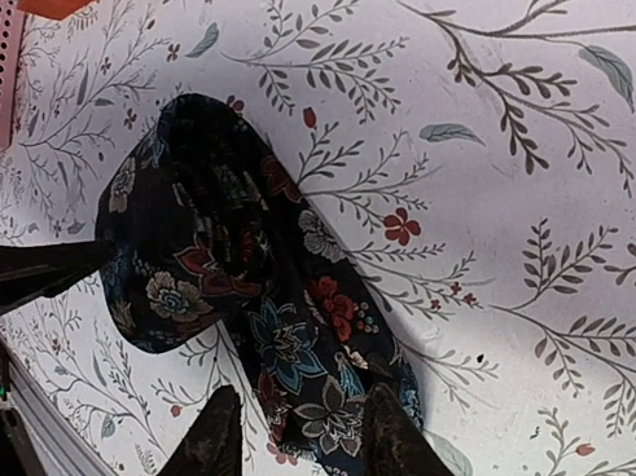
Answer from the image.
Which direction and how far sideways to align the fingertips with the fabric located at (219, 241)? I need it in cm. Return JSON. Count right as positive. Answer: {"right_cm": -3}
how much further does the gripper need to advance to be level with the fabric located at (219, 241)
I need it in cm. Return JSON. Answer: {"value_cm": 7}
